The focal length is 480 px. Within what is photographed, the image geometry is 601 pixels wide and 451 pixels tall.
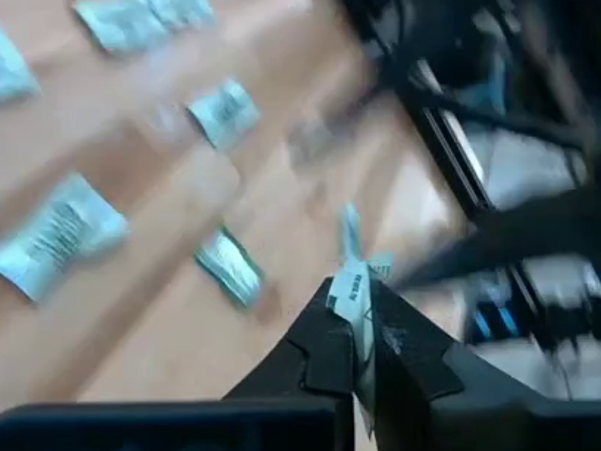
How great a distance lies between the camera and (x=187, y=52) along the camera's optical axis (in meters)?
0.33

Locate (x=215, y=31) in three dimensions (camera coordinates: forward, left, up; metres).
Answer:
(0.363, 0.065, 0.148)

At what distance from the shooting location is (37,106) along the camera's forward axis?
0.781 feet

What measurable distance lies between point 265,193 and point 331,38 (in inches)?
9.78

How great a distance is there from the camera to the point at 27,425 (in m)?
0.04

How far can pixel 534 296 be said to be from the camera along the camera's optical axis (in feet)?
2.54

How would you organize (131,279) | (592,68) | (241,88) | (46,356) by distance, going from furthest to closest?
(241,88), (131,279), (46,356), (592,68)

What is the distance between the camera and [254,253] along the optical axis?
329 millimetres

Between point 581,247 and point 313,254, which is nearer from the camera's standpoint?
point 581,247

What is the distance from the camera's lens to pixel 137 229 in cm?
26.3

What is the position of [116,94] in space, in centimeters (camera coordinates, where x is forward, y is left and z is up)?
(27.6, 10.6, 7.5)

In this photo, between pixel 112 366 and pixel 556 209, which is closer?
pixel 556 209

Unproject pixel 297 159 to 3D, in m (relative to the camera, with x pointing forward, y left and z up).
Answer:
(0.402, 0.002, 0.056)

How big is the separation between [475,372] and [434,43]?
0.10 meters

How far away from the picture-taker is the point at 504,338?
78.1 cm

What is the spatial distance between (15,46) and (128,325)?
150mm

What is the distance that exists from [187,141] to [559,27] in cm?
23.1

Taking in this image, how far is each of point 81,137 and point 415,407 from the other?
24.0 centimetres

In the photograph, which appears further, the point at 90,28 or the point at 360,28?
the point at 360,28

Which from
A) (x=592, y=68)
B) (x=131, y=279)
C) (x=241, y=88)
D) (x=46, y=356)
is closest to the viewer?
(x=592, y=68)

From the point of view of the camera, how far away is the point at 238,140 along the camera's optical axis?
34.9cm

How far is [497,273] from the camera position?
0.455 ft
